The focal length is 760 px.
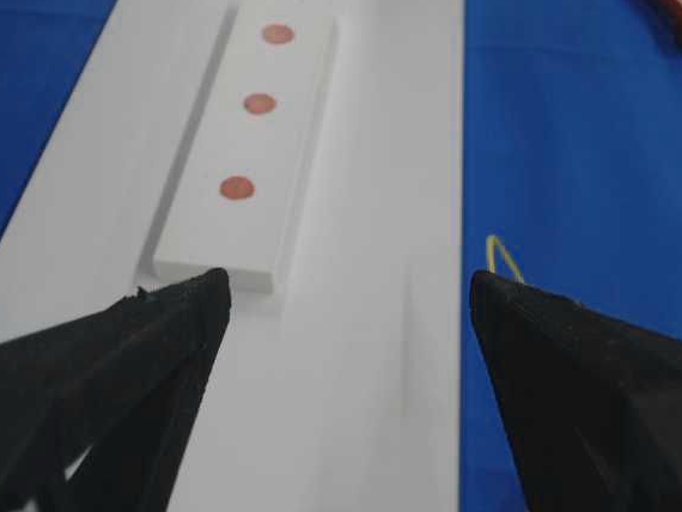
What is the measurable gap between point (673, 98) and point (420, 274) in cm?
21.1

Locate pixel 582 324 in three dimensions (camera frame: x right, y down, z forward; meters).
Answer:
(0.035, 0.010, 0.111)

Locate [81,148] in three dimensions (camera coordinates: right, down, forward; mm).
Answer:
(-139, -58, 409)

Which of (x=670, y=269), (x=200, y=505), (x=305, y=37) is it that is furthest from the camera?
(x=305, y=37)

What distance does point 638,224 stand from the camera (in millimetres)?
383

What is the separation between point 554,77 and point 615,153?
0.073 metres

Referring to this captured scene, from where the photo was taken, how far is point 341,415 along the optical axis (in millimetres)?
305

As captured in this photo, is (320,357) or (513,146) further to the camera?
(513,146)

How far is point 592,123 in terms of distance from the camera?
0.434 meters

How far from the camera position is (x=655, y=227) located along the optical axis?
382 millimetres

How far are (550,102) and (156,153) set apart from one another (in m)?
0.228

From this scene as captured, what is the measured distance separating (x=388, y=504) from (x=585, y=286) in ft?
0.471

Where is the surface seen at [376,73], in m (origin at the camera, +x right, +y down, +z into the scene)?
(0.022, -0.111, 0.465)

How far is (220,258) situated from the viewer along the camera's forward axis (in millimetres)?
347

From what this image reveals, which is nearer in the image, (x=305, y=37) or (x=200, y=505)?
(x=200, y=505)

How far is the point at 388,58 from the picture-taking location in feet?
1.555

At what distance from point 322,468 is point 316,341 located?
0.201 ft

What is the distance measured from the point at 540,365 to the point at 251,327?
0.236m

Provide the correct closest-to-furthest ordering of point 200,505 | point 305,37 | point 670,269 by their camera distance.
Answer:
point 200,505 < point 670,269 < point 305,37

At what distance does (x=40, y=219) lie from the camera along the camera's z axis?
37.4 centimetres

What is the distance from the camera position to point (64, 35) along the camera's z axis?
18.78 inches

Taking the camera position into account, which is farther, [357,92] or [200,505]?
[357,92]

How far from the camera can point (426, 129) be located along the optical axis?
1.428 ft
